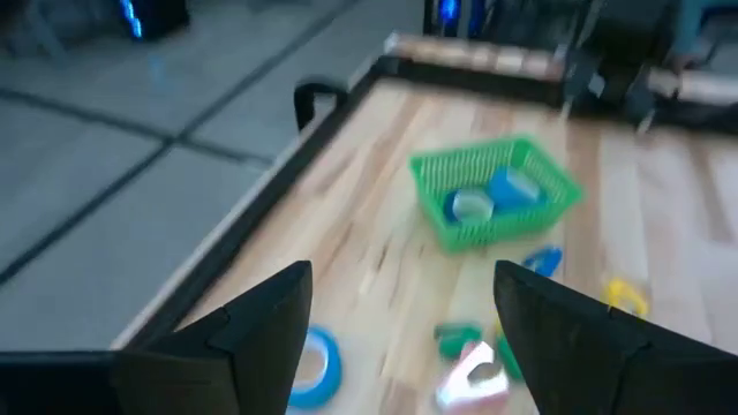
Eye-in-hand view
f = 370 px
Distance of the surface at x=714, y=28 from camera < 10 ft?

Yes

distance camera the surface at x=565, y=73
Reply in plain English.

I'd estimate 2.0 ft.

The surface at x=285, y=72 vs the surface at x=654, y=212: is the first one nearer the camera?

No

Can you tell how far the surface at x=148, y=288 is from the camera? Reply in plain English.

4.5 ft or so.

